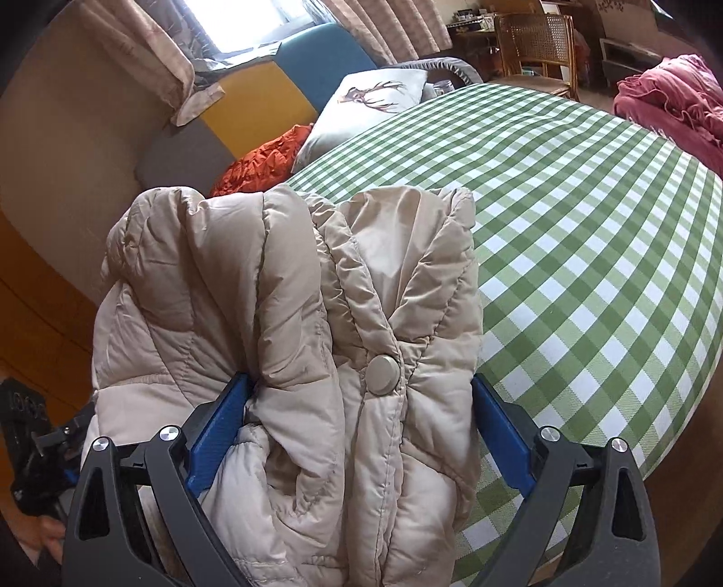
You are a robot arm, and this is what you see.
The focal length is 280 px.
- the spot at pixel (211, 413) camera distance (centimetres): 8
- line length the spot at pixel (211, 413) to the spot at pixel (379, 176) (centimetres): 29
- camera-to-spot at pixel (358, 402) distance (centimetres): 10
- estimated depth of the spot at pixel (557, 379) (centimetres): 11
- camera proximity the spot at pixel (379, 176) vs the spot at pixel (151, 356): spot at pixel (151, 356)
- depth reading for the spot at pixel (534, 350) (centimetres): 13
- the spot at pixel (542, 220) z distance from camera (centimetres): 17
